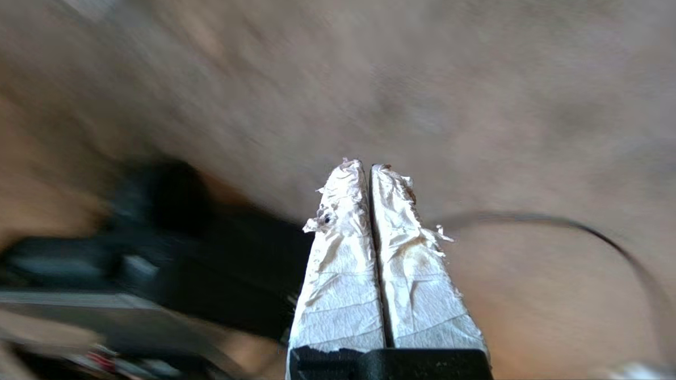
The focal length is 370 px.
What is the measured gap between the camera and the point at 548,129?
1.364 ft

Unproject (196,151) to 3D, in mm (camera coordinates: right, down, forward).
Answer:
(-195, -52, 497)

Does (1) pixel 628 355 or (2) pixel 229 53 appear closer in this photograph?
(2) pixel 229 53

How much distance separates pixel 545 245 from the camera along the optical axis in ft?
1.698

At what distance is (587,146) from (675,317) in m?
0.404

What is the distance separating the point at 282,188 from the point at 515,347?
1.818 ft

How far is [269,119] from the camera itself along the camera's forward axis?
0.455 m

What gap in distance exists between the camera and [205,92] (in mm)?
444

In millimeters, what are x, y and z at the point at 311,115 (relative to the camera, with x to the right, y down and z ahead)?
(-32, -89, 444)

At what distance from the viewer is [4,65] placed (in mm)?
454

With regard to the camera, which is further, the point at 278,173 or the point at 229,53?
the point at 278,173

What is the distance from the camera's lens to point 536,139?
1.394 ft

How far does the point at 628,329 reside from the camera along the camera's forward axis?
2.034 feet

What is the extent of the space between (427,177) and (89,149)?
0.476 m

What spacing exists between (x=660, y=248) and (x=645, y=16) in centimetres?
33.0

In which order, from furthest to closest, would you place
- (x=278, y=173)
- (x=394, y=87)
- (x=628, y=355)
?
1. (x=628, y=355)
2. (x=278, y=173)
3. (x=394, y=87)

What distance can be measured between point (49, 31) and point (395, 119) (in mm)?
416

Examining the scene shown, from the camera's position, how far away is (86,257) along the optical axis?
1.187 ft

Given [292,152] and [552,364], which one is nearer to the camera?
[292,152]

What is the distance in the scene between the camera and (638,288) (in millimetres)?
554

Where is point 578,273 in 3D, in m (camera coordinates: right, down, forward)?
(0.361, 0.126, 0.544)

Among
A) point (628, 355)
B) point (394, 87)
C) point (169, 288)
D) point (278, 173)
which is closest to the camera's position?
point (169, 288)

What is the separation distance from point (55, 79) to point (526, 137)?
0.582 meters
